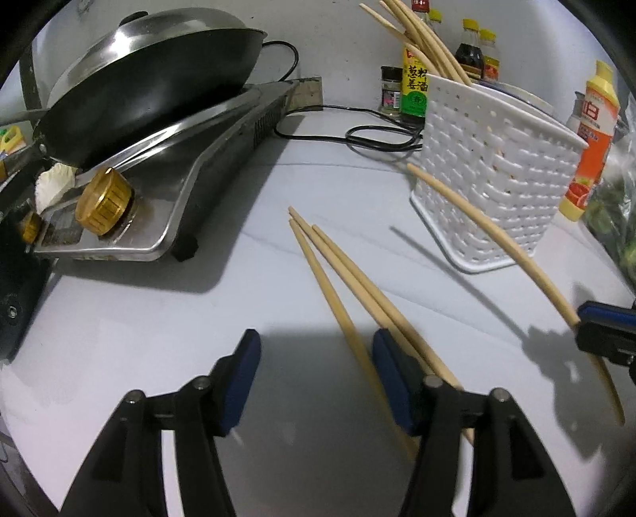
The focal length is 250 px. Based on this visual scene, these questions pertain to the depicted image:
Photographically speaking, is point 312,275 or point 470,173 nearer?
point 470,173

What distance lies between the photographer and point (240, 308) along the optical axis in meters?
0.149

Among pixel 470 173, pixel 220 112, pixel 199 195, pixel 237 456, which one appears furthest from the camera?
pixel 220 112

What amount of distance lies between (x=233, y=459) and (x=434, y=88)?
24.9 centimetres

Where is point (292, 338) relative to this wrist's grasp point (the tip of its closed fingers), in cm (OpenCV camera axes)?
(-1.2, 0.3, 0.3)

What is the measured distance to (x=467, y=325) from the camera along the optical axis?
0.126 meters

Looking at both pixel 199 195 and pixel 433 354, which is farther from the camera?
pixel 199 195

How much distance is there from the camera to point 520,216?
0.356ft

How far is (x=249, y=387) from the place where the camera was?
9.6cm

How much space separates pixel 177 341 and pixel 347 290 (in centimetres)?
11.5

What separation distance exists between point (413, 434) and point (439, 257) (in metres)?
0.130

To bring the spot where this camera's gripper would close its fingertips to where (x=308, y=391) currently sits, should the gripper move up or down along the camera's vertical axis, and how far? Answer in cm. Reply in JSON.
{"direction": "down", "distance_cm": 2.6}

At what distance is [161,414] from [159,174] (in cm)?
13.3

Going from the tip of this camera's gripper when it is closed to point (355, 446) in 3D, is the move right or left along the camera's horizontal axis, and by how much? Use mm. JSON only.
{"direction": "right", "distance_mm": 20}

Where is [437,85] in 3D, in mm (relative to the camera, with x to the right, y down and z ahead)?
(80, -121, 109)

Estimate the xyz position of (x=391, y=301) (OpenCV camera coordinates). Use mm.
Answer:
(46, 18, 143)

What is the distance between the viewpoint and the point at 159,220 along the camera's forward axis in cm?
10.4

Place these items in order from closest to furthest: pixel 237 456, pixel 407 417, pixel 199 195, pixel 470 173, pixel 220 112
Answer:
pixel 407 417 < pixel 237 456 < pixel 470 173 < pixel 199 195 < pixel 220 112

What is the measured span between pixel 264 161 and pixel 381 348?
262 millimetres

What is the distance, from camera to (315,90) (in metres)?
0.401

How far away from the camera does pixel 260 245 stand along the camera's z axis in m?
0.183

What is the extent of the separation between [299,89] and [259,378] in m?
0.514

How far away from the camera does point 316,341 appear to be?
0.131 m

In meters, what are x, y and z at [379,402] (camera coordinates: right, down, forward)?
(0.032, 0.065, 0.106)

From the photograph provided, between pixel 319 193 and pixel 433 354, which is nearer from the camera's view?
pixel 433 354

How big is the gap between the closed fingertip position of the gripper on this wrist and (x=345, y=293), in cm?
3.4

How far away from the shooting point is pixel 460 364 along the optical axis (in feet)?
0.367
